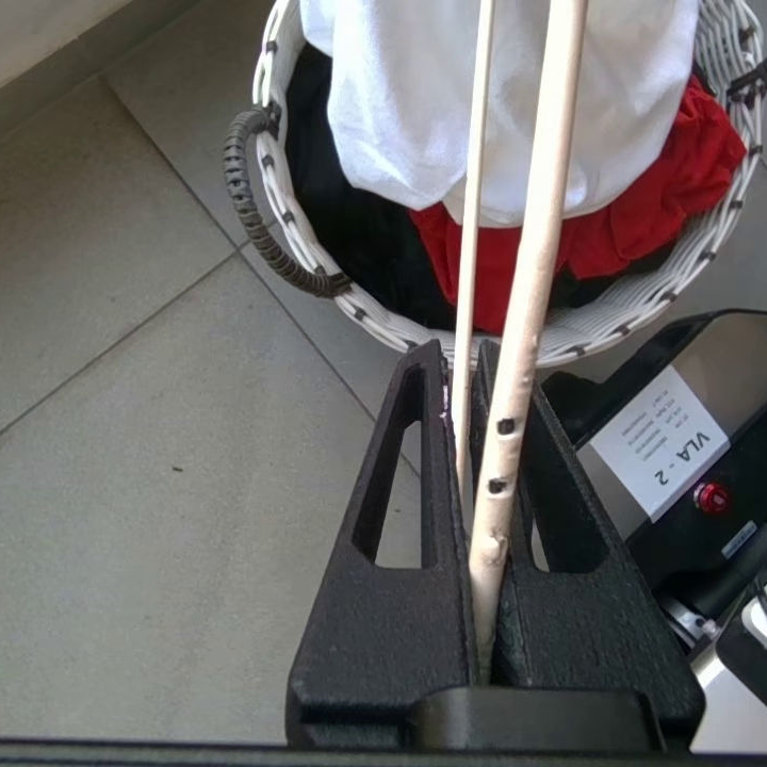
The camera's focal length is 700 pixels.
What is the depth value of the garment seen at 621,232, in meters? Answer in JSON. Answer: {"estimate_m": 0.508}
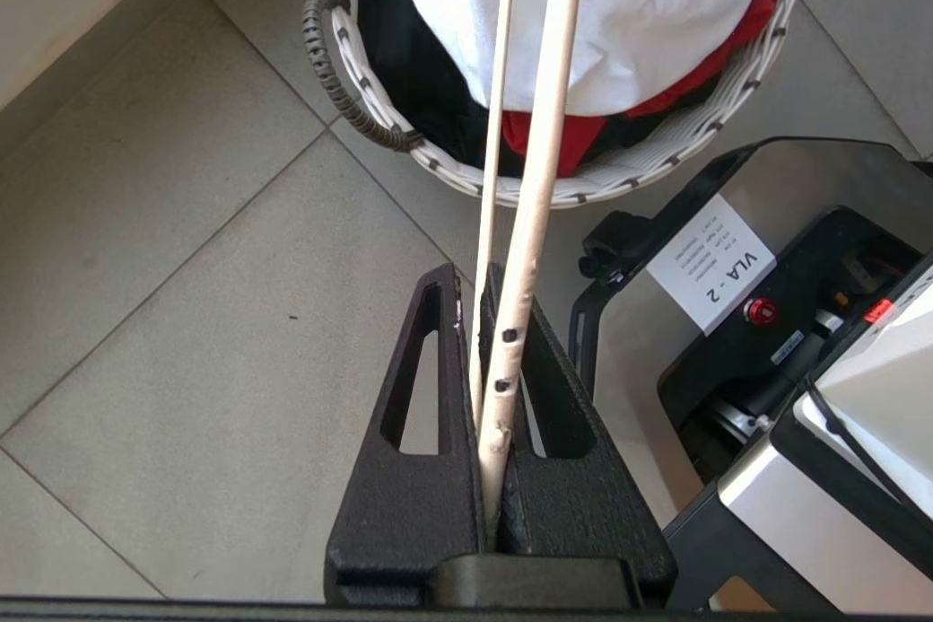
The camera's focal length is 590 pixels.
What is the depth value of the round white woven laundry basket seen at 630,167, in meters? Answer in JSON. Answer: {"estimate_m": 0.504}
